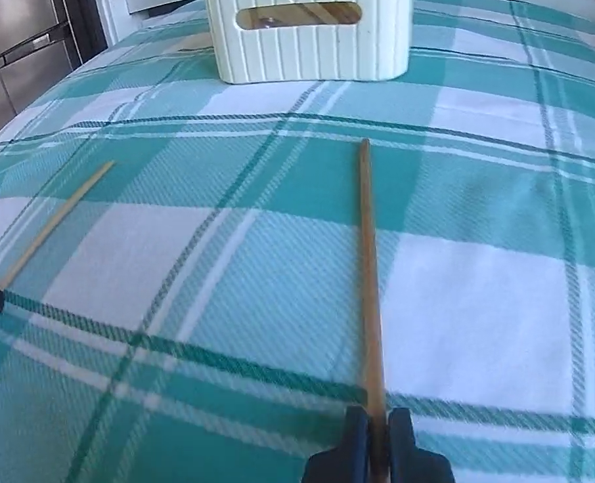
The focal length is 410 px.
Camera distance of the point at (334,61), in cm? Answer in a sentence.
In this image, the depth of the point at (334,61) is roughly 29.5 centimeters.

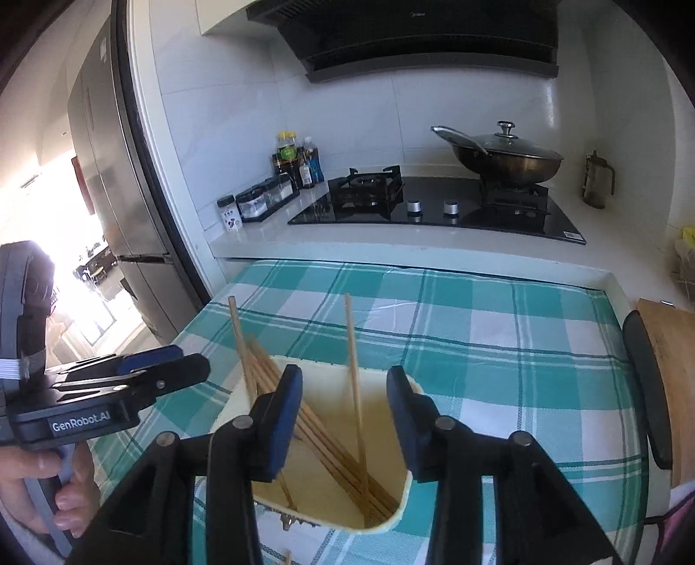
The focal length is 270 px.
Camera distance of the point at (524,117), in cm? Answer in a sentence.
In this image, the depth of the point at (524,117) is roughly 60.0 centimeters.

